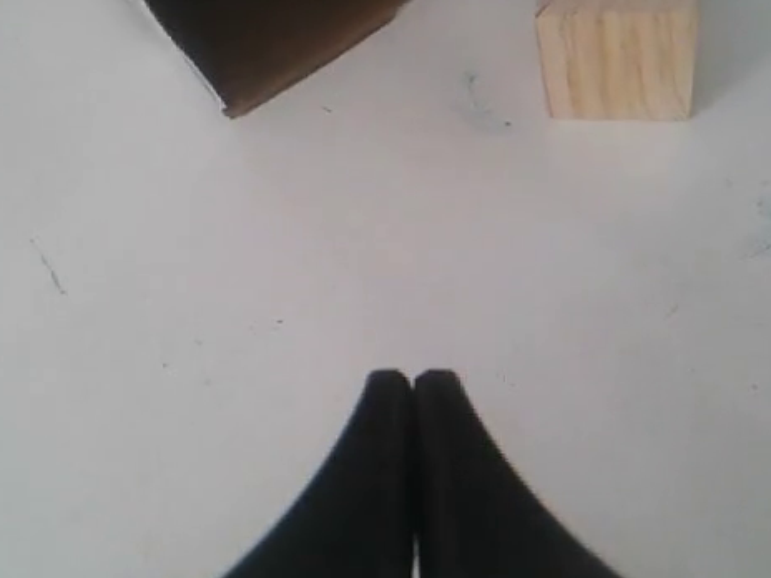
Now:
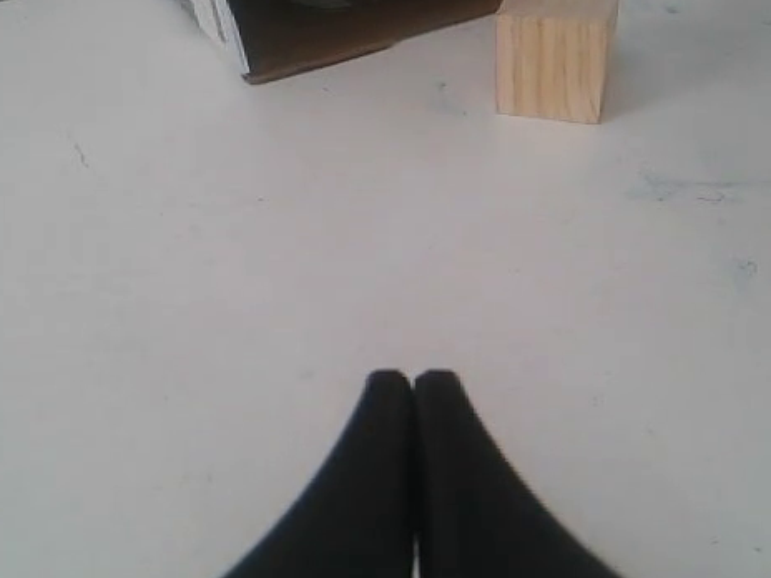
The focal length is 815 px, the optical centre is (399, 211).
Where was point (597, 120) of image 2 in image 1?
[687, 115]
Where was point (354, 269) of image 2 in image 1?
hidden
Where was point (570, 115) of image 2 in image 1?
[650, 114]
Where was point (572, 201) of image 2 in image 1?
[676, 271]
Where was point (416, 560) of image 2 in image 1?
on the gripper
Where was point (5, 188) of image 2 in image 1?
out of view
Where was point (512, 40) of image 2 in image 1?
[562, 41]
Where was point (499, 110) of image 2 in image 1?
[553, 115]
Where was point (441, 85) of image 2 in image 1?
[470, 76]
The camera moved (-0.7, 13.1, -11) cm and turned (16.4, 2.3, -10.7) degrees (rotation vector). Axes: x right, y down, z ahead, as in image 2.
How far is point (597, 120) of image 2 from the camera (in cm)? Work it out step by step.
In image 1: (687, 115)
Lens distortion: small
Without the rotation = (687, 115) rotated by (-16.4, -2.3, 10.7) degrees = (646, 401)
Disparity in y = 401 - 120 = 281 px
Pixels from centre = 401 - 211 = 190 px
Depth = (focal length * move down - pixels from centre * move ahead) / disparity = (815 * 13.1 - 190 * (-11)) / 281 = (10676.5 - (-2090)) / 281 = 12766.5 / 281 = 45.4 cm
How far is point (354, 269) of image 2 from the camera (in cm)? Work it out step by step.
In image 1: hidden, so can't triangulate
Depth: about 36.7 cm
